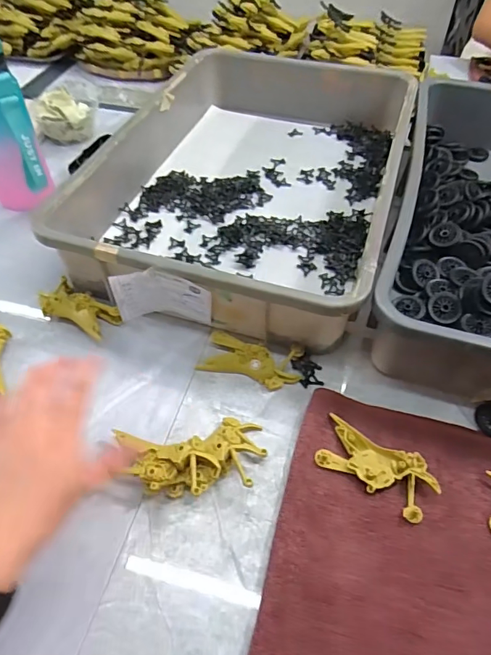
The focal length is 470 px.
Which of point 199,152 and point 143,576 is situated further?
point 199,152

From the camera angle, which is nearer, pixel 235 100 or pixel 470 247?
pixel 470 247

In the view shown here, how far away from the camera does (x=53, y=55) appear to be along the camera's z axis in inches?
37.67

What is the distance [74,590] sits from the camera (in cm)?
36.0

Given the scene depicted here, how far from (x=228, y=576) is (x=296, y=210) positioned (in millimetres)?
466

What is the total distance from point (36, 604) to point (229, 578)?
0.145 meters

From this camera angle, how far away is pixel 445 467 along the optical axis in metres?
0.419

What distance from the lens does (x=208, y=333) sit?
52.1 cm

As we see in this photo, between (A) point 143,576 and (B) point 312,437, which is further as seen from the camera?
(B) point 312,437

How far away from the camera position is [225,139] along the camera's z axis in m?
0.767

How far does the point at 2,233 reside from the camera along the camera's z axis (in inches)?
25.97

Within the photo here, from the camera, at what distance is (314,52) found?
81.1 cm

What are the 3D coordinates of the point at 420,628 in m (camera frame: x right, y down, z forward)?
(0.128, 0.219, 0.342)

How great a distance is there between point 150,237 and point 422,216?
346 mm

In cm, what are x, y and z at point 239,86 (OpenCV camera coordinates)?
(-1.1, -41.9, 81.8)

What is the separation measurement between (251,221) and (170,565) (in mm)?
420

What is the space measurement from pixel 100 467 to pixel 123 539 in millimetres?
87

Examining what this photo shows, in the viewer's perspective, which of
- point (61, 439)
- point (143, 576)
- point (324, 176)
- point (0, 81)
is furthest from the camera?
point (324, 176)

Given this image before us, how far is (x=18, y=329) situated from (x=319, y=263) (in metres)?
0.358

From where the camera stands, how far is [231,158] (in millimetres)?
735

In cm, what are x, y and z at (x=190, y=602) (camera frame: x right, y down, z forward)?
(-4.2, 20.8, 35.6)

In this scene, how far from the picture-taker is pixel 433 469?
0.416 metres

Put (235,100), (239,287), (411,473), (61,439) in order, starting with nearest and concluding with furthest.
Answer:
(61,439), (411,473), (239,287), (235,100)
